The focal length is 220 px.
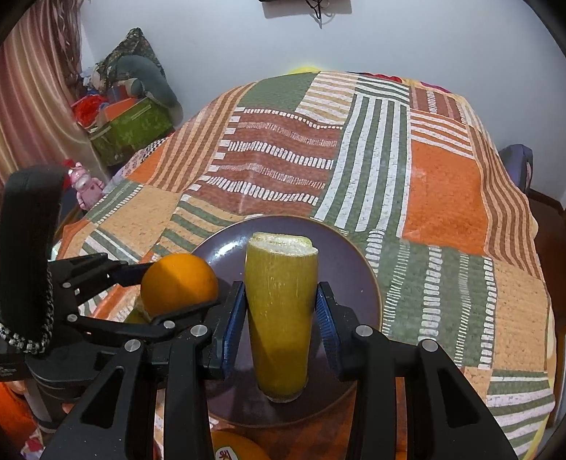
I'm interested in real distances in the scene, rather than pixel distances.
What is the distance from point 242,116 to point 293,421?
0.406m

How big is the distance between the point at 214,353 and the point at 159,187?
0.361 m

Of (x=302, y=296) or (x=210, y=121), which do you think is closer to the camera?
(x=302, y=296)

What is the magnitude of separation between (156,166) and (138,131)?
107.4 cm

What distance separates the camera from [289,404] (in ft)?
0.396

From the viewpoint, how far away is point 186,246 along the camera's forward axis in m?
0.254

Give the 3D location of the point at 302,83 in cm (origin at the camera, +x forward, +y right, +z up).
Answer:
(37.0, 3.9, 28.6)

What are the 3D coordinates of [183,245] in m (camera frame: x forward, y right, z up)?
(0.254, -0.121, -0.018)

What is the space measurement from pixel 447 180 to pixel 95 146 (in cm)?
177.1

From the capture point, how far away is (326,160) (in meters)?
0.301

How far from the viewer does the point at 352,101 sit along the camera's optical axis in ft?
1.124

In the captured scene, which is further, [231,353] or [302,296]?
[302,296]

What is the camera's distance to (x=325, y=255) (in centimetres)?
19.5

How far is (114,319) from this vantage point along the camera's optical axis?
0.195m

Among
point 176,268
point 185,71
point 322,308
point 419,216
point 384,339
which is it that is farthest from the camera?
point 185,71

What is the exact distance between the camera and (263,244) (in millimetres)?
107

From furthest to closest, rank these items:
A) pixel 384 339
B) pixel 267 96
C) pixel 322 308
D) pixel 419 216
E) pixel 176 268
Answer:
pixel 267 96 > pixel 419 216 > pixel 176 268 > pixel 322 308 > pixel 384 339

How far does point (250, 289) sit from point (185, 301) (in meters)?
0.073

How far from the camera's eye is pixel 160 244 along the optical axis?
250 millimetres

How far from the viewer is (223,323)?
0.265 feet

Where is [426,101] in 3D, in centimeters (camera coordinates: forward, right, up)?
(31.9, 28.1, 25.2)

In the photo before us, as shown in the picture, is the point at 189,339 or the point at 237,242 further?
the point at 237,242

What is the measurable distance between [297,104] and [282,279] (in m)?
0.337
